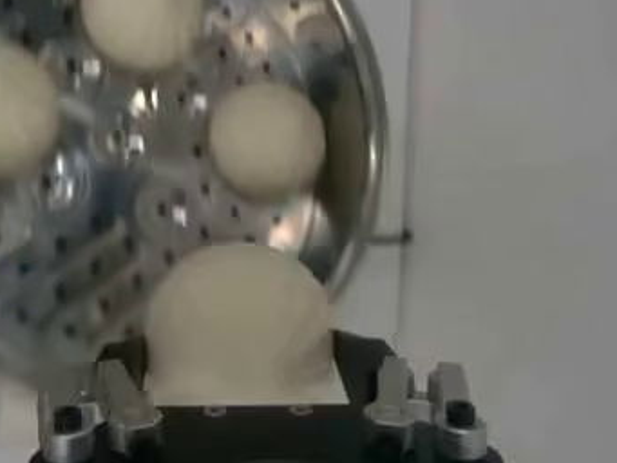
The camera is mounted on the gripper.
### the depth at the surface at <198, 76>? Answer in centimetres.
about 38.6 cm

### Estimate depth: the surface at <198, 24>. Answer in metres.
about 0.357 m

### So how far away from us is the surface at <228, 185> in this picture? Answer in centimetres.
about 38.3 cm

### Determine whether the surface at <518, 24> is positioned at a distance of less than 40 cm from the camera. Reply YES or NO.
NO

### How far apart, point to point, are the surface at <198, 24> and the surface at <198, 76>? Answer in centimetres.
about 3.9 cm

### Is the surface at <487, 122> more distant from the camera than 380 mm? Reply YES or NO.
YES

